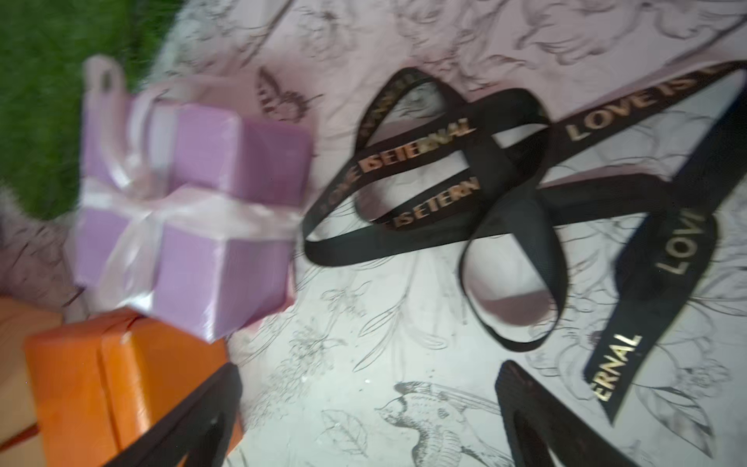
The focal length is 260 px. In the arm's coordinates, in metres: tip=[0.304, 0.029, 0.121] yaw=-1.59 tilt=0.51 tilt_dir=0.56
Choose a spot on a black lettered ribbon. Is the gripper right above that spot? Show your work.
Black lettered ribbon: pixel (505, 189)
Where the gripper would land: (411, 292)
Error right in the picture ≈ 0.064 m
Error up in the picture ≈ 0.073 m
Picture right, in the arm's axes = (cos(yaw), sin(yaw)) = (cos(-1.59), sin(-1.59)) = (-0.019, -1.000)
Picture up, in the arm's axes = (-sin(yaw), cos(yaw)) = (1.000, -0.019)
Move = error right × picture right + error up × picture up = 0.064 × (-0.019, -1.000) + 0.073 × (1.000, -0.019) = (0.072, -0.065) m
New position = tip + move = (0.304, 0.029) + (0.072, -0.065) = (0.376, -0.036) m
Length of the move = √(0.072² + (-0.065)²) = 0.097 m
Lined up (within 0.02 m)? 0.097 ≥ 0.02, so no
